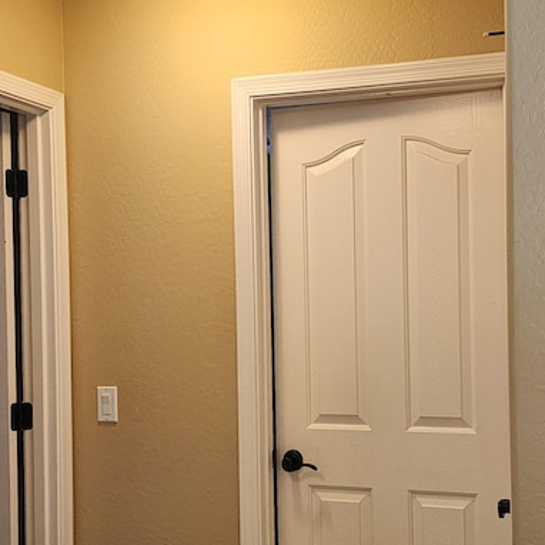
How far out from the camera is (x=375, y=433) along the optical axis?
291cm

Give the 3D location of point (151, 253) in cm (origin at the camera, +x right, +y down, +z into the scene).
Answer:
(-38, -6, 310)

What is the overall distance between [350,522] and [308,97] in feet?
4.27

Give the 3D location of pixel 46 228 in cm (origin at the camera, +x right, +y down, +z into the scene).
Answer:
(-72, -14, 313)

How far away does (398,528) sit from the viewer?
2873mm

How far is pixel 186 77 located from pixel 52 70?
45 centimetres

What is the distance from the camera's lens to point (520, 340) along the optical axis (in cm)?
180

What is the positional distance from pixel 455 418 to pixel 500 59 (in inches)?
41.0

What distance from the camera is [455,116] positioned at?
9.45 feet

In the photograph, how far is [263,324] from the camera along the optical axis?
9.79 ft

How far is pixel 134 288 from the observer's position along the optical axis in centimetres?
312

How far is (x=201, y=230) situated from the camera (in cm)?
305

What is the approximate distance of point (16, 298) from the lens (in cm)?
317

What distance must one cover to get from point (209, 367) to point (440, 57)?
1155 millimetres

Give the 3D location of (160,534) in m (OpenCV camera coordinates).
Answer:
(-0.36, 0.83, 3.05)

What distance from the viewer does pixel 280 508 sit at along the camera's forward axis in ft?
9.86

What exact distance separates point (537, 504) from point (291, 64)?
1.64 m

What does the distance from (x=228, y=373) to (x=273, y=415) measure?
0.20 m
